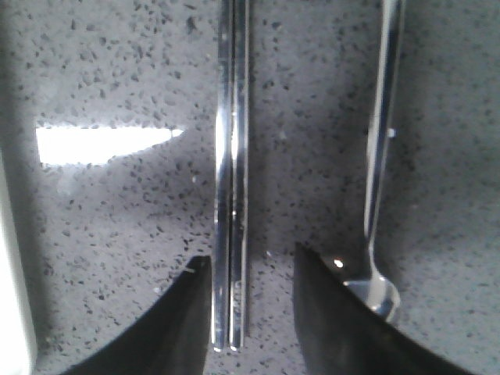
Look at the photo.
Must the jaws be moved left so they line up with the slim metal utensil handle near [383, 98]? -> no
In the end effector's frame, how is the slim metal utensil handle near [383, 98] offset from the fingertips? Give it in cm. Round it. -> Go 4 cm to the right, 5 cm up and 4 cm forward.
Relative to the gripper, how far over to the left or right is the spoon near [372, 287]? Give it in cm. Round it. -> About 5 cm to the right, I think.
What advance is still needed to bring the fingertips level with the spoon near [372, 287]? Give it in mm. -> 35 mm more.
